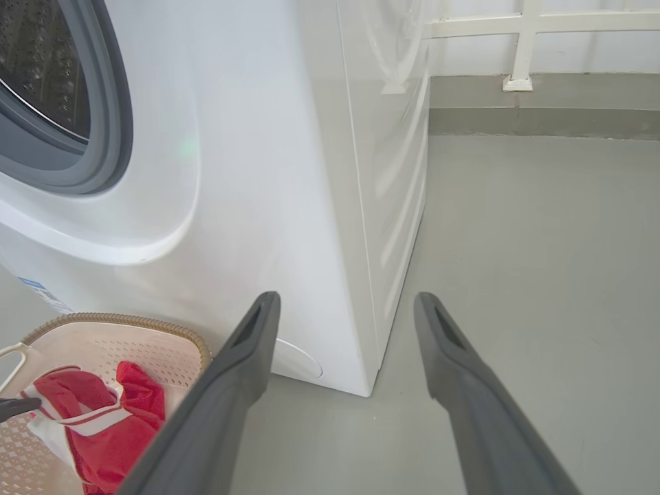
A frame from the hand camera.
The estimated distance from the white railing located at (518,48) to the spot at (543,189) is 0.365 meters.
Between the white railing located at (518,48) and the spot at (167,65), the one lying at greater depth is the white railing located at (518,48).
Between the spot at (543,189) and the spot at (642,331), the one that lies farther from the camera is the spot at (543,189).
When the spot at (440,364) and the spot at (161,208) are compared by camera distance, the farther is the spot at (161,208).
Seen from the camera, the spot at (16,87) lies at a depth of 0.364 meters.
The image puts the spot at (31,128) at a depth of 0.356 meters.
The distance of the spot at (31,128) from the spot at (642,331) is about 0.759 meters.
